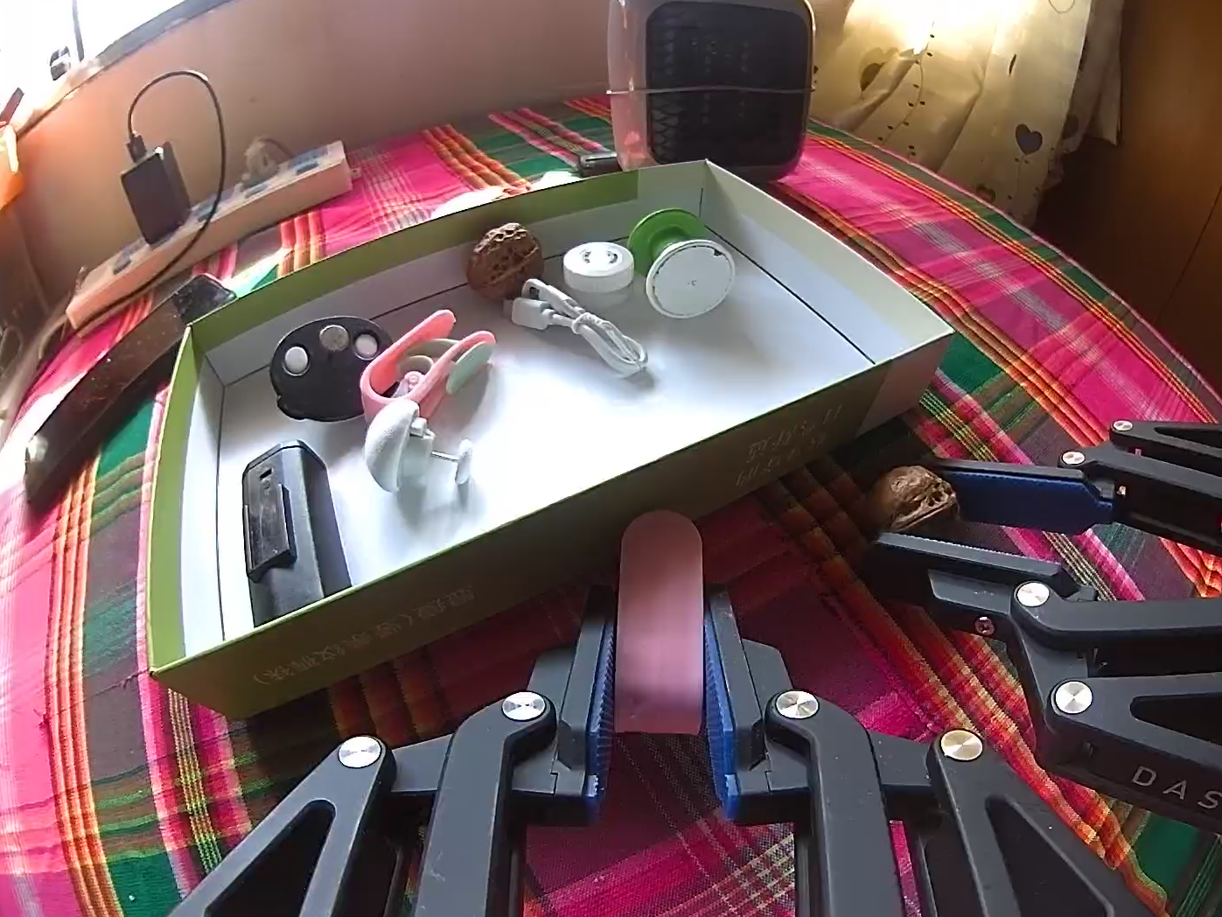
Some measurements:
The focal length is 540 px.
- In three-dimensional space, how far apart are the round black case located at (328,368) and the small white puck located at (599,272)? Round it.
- 10 cm
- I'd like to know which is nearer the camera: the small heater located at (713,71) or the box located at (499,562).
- The box
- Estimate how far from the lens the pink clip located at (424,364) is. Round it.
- 16 cm
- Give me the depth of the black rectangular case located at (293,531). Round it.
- 11 cm
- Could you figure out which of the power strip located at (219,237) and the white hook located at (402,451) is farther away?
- The power strip
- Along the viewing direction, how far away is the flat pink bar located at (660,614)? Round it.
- 11 cm
